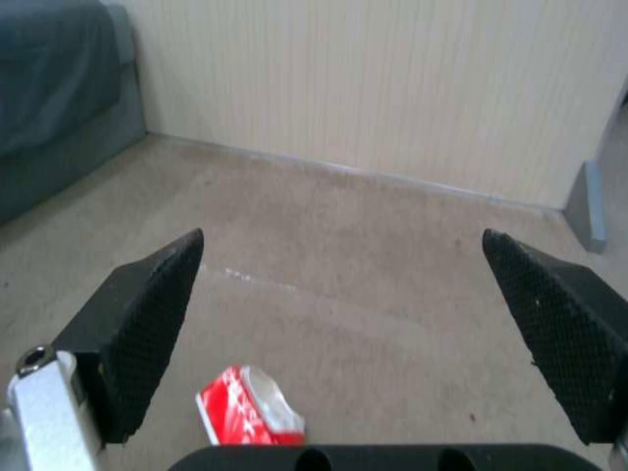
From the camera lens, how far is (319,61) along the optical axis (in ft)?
2.755

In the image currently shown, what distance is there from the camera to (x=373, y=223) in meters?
0.777

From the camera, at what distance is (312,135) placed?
0.946 metres

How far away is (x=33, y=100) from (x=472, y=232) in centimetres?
99.7

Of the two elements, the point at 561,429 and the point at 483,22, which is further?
the point at 483,22

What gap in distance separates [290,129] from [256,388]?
66.6 cm

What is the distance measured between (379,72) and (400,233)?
0.320m

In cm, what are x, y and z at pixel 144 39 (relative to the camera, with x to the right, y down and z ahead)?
(-50.1, -43.8, 93.3)

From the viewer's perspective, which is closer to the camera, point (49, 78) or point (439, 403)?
point (439, 403)

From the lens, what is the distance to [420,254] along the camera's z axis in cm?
69.8

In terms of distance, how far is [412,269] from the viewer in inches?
25.95

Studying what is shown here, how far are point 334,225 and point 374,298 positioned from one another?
205 mm

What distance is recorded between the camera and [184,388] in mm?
448

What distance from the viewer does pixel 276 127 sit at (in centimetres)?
96.1

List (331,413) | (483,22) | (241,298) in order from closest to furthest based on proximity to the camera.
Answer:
(331,413) → (241,298) → (483,22)

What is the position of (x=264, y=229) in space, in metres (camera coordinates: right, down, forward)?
(-0.114, -0.012, 0.727)

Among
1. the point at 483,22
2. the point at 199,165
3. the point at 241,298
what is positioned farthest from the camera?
the point at 199,165

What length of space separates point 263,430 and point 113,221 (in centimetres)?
55.8

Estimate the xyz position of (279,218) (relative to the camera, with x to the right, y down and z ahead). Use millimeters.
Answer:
(-85, -34, 765)

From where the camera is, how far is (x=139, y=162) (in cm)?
92.2

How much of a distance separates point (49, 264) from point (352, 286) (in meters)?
0.584

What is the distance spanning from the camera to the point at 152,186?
0.835 metres

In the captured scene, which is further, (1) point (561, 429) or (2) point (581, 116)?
(2) point (581, 116)
